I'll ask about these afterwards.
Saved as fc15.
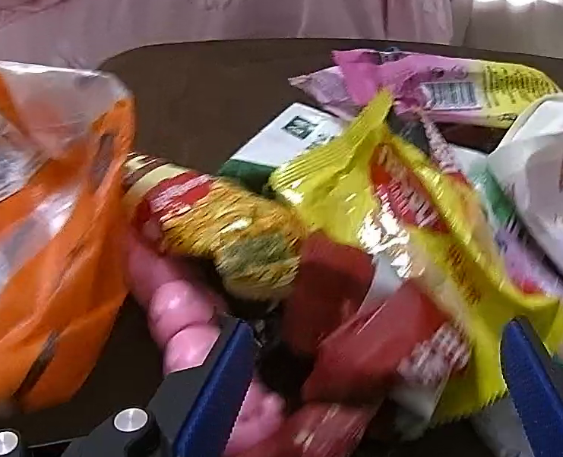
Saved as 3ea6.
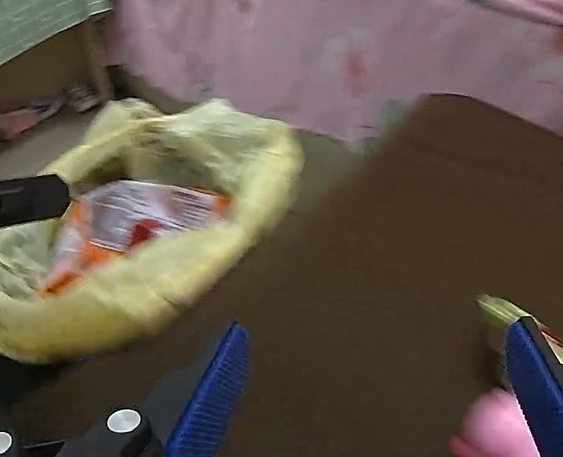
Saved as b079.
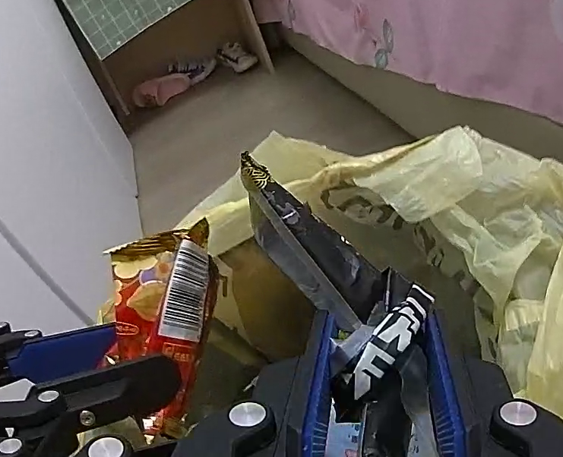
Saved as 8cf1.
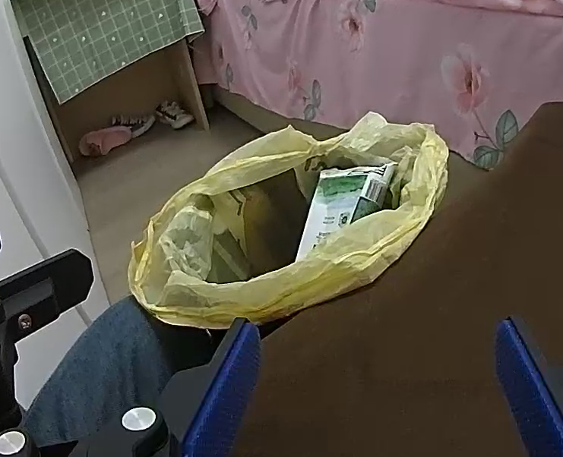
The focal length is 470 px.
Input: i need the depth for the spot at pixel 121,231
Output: 55.8 inches.
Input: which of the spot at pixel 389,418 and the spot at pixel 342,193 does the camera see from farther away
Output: The spot at pixel 342,193.
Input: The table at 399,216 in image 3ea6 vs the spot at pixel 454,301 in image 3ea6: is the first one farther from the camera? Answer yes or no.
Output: Yes.
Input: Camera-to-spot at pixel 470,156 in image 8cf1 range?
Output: 28.4 inches.
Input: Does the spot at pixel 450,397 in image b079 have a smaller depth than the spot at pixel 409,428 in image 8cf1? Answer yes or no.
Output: Yes.
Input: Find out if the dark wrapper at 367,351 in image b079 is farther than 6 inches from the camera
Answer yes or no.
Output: No.
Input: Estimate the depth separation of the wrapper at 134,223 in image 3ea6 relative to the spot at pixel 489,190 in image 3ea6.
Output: 2.5 inches.
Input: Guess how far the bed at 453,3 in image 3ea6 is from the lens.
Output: 17.8 inches.
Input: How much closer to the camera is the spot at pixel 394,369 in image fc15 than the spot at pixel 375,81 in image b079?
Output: 36.1 inches.
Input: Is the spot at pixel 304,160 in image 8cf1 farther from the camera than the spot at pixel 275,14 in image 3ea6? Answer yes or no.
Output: No.
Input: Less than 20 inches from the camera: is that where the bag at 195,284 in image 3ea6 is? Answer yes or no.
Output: Yes.
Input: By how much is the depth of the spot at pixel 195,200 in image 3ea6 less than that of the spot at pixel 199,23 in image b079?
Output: 51.8 inches.
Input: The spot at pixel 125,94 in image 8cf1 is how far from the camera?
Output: 74.4 inches.
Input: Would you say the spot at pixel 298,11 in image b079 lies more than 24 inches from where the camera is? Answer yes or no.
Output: Yes.
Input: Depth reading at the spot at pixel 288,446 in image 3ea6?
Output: 7.2 inches.
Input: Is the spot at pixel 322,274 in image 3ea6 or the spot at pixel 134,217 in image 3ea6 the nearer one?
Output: The spot at pixel 322,274 in image 3ea6.
